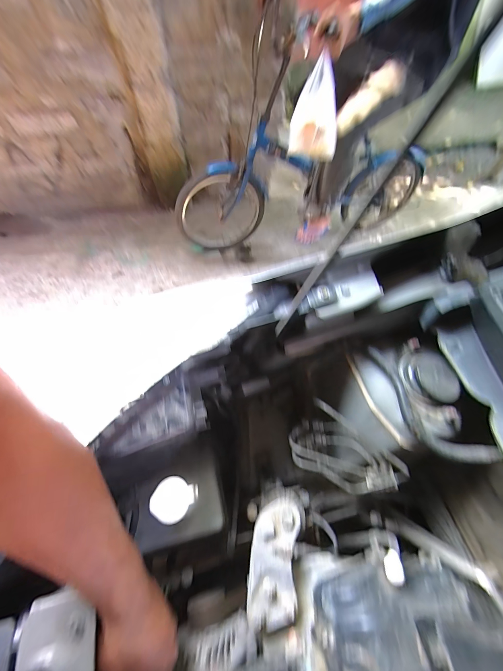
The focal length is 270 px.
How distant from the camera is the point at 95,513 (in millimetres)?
257

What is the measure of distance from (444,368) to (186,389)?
36.4 cm

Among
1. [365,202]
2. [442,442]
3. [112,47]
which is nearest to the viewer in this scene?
[442,442]

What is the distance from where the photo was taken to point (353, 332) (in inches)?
16.55

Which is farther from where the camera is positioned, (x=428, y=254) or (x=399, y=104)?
(x=399, y=104)

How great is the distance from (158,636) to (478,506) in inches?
20.96

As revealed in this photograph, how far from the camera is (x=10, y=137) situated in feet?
4.583

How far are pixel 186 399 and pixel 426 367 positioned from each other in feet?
1.129

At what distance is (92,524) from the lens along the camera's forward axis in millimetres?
254

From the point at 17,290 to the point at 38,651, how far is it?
1.639 meters

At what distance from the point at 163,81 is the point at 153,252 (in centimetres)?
78.5

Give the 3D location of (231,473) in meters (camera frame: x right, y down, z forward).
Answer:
(-0.038, 0.258, 0.505)

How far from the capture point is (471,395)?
35.2 centimetres

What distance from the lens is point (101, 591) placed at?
26.8 centimetres

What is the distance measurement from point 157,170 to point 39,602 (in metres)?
1.848

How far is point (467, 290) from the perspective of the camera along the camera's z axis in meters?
0.358

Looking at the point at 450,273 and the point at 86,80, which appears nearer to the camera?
the point at 450,273

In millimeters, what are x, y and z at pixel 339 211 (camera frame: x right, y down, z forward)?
(573, -810, 1762)

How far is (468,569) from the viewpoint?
419 mm

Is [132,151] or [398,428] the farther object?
[132,151]

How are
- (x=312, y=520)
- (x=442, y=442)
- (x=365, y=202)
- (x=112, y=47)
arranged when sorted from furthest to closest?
(x=365, y=202)
(x=112, y=47)
(x=312, y=520)
(x=442, y=442)

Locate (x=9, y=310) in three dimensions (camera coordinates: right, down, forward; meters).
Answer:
(-1.206, -0.123, 1.339)

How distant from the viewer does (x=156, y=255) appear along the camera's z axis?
162.8 cm
